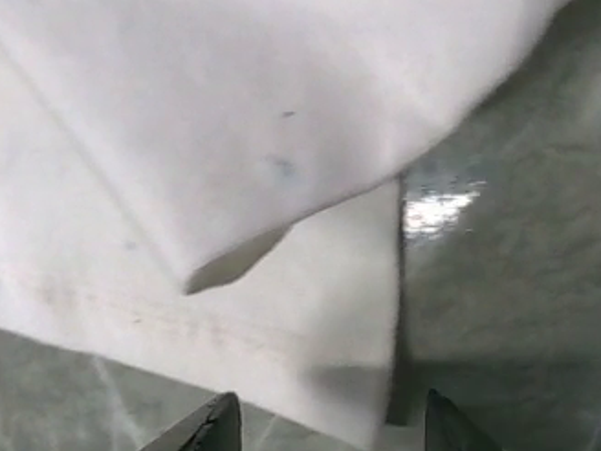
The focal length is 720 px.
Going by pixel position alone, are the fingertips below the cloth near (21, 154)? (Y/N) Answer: Y.
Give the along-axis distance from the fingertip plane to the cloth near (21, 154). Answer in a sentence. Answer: Along the gripper's pointing direction, the cloth near (21, 154) lies ahead of the fingertips by 7.2 cm.
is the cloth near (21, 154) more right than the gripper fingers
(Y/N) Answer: N.
